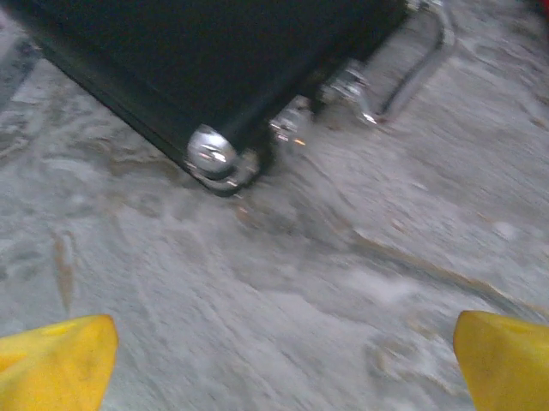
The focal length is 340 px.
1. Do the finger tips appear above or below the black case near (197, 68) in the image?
Below.
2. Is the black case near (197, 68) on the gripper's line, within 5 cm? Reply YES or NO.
NO.
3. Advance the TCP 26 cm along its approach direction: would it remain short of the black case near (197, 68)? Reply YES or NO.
NO.
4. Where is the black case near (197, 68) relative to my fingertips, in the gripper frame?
4.4 cm left, 6.1 cm up and 11.6 cm forward.
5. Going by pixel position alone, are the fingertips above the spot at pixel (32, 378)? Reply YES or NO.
YES.
